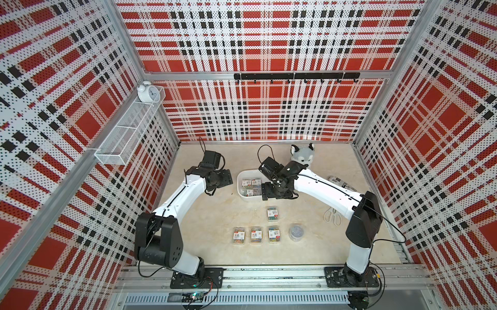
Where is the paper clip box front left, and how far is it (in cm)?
(256, 232), 84.6 cm
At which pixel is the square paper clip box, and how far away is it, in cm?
(274, 233), 84.4 cm
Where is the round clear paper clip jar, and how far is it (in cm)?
(295, 232), 84.2 cm
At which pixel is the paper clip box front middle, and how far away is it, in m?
(239, 232), 0.848 m
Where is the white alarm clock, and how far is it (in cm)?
(147, 93), 81.0 cm
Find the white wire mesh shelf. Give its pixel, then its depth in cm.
(117, 148), 69.6 cm
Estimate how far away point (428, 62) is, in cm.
75.2
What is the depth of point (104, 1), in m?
0.687
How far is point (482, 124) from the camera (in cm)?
56.9
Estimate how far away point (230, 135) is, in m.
1.271
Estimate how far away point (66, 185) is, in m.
0.536
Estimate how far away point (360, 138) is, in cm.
121.2
